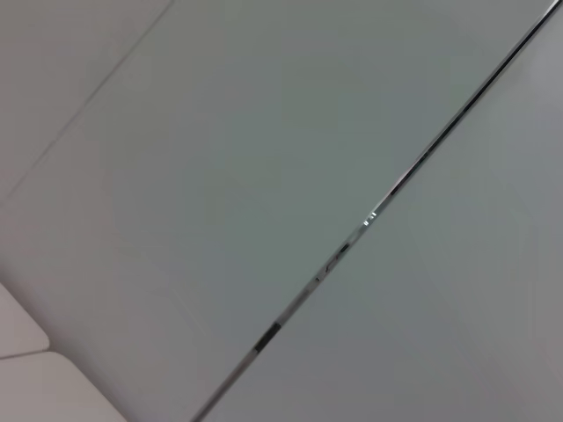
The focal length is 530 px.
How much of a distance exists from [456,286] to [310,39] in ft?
1.152

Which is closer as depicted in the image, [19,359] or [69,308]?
[19,359]

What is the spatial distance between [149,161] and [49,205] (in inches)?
5.86

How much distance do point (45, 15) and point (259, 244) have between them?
441mm

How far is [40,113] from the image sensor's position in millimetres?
735

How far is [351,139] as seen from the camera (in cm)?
65.6

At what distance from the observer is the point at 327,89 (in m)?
0.669

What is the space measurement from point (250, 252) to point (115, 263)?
17.7cm

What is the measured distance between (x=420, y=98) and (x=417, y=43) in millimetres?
70

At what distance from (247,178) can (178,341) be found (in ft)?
0.724

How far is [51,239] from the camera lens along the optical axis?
711 mm

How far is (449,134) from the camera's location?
2.097 ft

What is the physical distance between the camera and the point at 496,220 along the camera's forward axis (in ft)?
2.027

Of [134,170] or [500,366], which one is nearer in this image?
[500,366]

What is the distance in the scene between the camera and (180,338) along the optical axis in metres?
0.664

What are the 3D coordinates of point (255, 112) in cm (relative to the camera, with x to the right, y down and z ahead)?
(-2.6, -13.1, 68.2)

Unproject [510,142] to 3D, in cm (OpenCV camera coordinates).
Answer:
(27.1, -8.3, 62.5)

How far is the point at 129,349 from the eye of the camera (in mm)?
674

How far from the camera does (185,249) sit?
677 millimetres

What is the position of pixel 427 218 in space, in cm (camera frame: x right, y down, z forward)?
(17.8, 0.4, 63.1)
